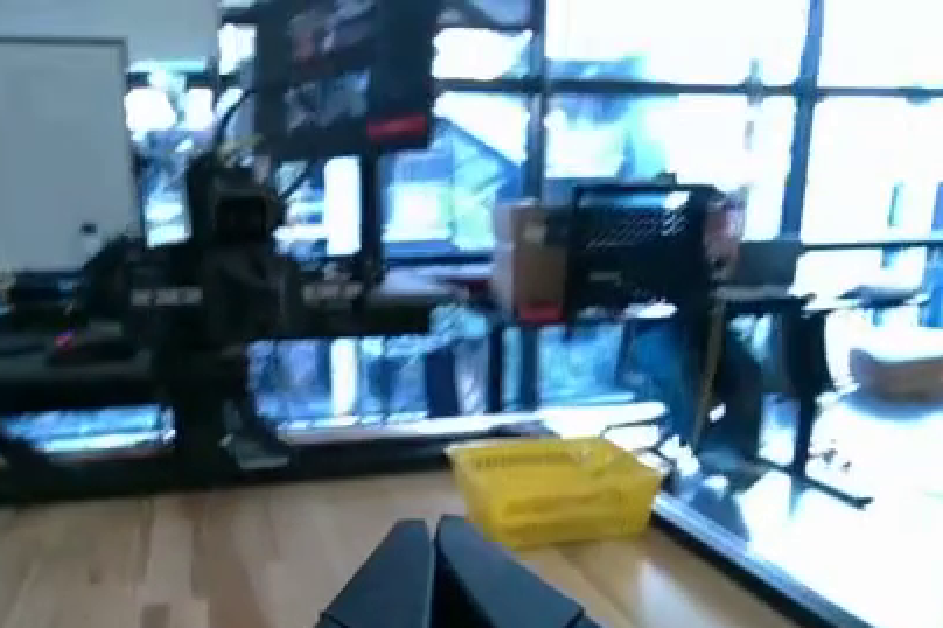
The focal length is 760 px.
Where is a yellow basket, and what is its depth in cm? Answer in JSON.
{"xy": [552, 491], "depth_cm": 58.5}
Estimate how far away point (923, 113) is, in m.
3.879
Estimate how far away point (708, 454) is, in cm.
275.9
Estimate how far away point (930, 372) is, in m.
4.107
